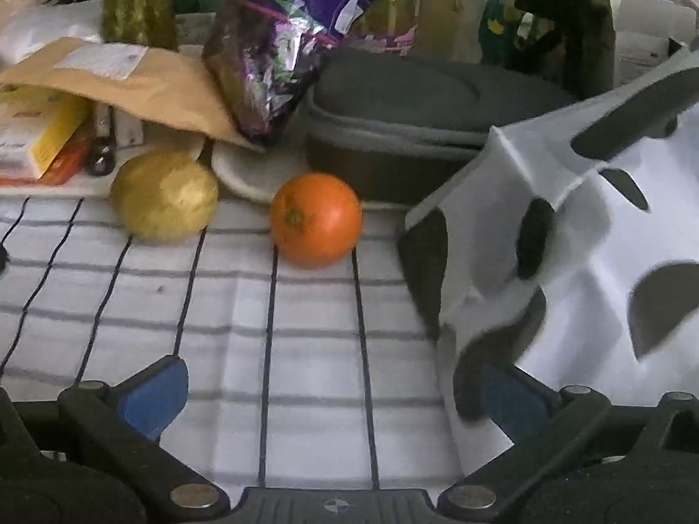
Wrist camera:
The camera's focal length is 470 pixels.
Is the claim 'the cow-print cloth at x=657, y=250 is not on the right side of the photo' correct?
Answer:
no
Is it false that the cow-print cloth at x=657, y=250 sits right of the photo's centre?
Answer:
no
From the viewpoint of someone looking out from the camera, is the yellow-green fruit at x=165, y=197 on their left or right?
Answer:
left
